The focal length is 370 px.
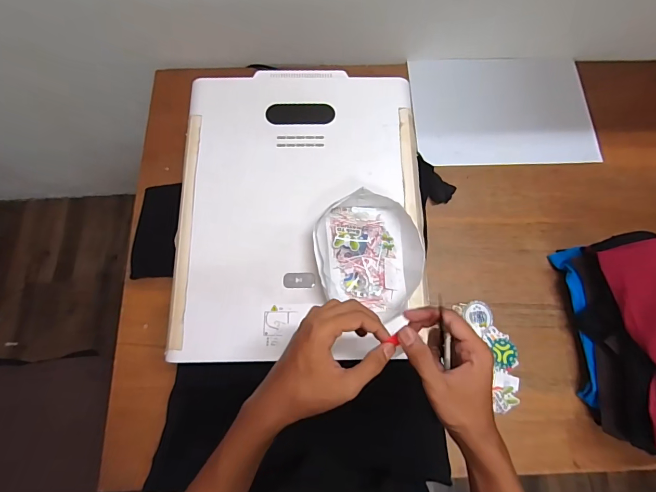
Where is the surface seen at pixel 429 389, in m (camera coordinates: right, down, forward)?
(0.096, 0.135, 0.347)

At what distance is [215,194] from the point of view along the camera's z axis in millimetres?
616

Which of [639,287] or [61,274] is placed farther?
[61,274]

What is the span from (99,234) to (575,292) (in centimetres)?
178.2

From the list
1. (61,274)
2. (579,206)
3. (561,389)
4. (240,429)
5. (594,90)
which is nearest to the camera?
(240,429)

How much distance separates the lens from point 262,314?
22.19 inches

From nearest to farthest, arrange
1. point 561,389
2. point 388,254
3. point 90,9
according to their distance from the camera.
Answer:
point 388,254 < point 561,389 < point 90,9

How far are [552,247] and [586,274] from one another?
10.3cm

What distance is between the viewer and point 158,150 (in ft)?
2.717

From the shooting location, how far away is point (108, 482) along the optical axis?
2.140 ft

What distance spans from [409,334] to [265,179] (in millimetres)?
379

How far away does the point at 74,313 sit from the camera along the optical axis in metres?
1.490

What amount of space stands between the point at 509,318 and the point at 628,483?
1179mm

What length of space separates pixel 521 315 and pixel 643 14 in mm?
794

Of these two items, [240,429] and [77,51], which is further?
[77,51]

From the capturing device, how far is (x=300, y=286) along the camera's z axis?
577 mm

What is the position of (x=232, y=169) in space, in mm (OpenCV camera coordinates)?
(-163, -131, 629)

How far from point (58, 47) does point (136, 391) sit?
4.386 ft

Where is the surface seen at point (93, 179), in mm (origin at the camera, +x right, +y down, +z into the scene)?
(-1056, -302, 1655)

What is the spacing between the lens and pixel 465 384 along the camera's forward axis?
0.348m

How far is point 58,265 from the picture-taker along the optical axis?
158.3cm

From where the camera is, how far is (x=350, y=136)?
0.651m

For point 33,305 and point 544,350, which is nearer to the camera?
point 544,350
